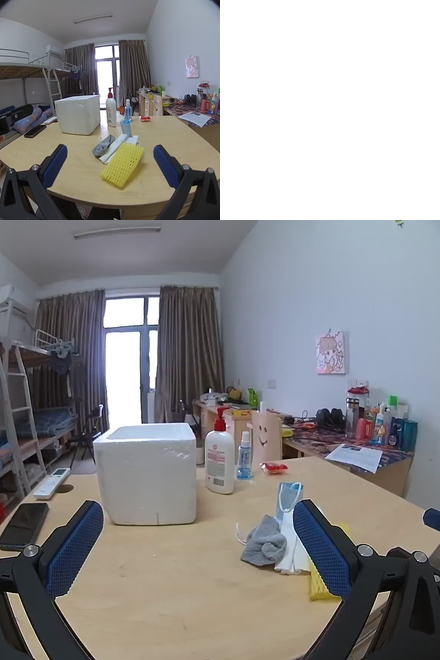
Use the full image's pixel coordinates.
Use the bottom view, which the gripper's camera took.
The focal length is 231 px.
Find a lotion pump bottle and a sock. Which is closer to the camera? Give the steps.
Lotion pump bottle: pixel (220, 457), depth ≈ 50.7 cm
Sock: pixel (265, 542), depth ≈ 29.7 cm
Depths: 29.7 < 50.7
Closer: sock
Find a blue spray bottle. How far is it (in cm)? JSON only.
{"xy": [244, 456], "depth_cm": 60.2}
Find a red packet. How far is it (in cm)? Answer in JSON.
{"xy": [274, 467], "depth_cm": 62.8}
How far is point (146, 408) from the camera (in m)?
3.86
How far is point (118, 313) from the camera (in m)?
3.45
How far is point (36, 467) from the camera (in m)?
1.85
